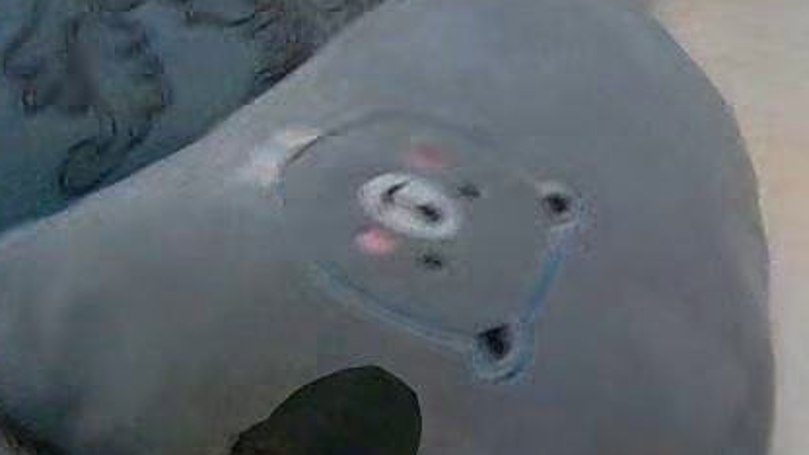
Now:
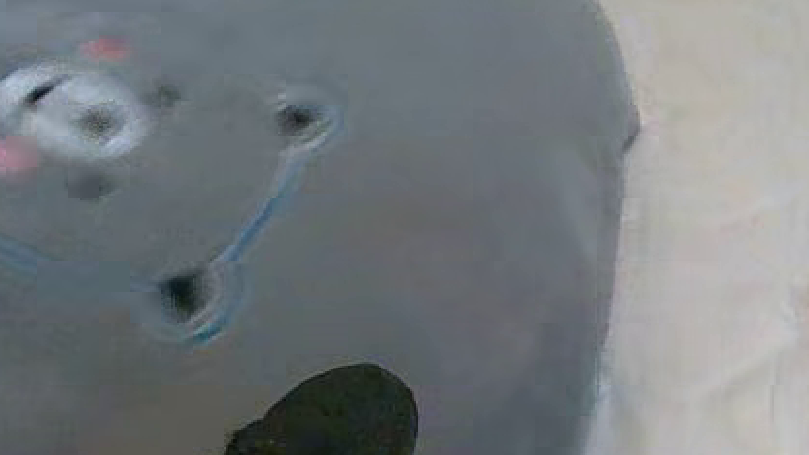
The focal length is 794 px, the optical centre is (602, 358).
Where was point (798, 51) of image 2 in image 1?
out of view
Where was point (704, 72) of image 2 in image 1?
[796, 152]
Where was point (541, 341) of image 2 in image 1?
[740, 383]
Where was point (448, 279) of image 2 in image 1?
[671, 331]
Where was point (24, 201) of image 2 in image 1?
[391, 273]
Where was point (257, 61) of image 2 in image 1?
[524, 161]
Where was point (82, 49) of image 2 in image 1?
[412, 158]
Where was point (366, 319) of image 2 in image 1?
[619, 364]
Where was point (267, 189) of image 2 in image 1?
[544, 261]
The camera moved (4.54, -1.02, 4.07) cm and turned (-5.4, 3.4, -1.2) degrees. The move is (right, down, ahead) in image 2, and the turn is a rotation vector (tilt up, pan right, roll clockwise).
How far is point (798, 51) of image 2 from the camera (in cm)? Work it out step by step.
In image 1: out of view, so can't triangulate
Estimated depth: about 58.6 cm
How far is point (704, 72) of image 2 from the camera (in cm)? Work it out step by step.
In image 1: (796, 152)
Lens distortion: small
With the camera's turn undone = (796, 152) rotated by (5.4, -3.4, 1.2) degrees = (757, 77)
Parallax in x = 757 - 704 = 53 px
Pixels from centre = 757 - 602 = 155 px
Depth = (focal length * move right - pixels from centre * move ahead) / parallax = (794 * 4.54 - 155 * 4.07) / 53 = (3604.76 - 630.85) / 53 = 2973.91 / 53 = 56.1 cm
